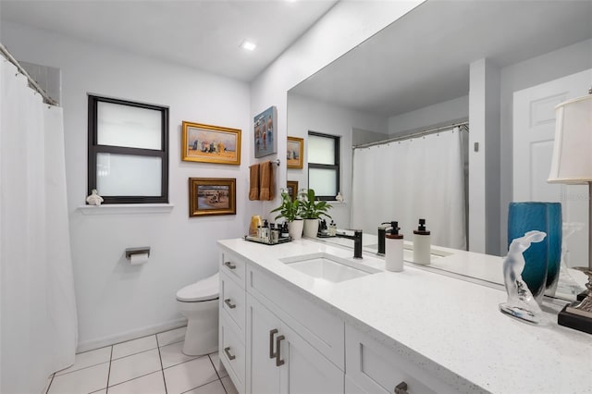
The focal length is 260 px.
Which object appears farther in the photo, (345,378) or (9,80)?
(9,80)

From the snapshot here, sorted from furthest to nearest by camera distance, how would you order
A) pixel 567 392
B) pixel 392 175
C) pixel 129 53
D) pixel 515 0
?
pixel 129 53 → pixel 392 175 → pixel 515 0 → pixel 567 392

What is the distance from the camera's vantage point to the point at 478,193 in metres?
1.01

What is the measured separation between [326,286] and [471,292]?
49cm

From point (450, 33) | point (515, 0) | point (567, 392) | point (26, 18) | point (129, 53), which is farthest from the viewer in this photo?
point (129, 53)

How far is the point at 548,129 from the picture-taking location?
0.81 metres

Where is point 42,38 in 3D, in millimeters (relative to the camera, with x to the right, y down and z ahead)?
(-1822, -1138, 1844)

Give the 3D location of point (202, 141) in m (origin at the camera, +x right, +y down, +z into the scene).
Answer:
(-0.88, -0.53, 2.42)

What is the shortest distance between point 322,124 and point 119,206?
1.75m

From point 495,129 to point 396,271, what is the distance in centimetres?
67

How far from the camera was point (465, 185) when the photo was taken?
1056 mm

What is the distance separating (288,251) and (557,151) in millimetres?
1200

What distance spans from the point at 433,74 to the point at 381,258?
909 millimetres

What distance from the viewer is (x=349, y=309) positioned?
2.43 feet

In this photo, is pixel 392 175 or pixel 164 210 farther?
pixel 164 210

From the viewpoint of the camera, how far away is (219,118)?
8.29ft

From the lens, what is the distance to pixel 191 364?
185 centimetres

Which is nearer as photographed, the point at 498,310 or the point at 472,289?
the point at 498,310

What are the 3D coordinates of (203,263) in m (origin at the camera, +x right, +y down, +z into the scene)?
(-0.89, 0.63, 2.46)

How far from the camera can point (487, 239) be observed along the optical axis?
99cm

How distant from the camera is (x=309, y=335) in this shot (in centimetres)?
88

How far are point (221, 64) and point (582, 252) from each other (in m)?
2.58

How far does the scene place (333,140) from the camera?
169 cm
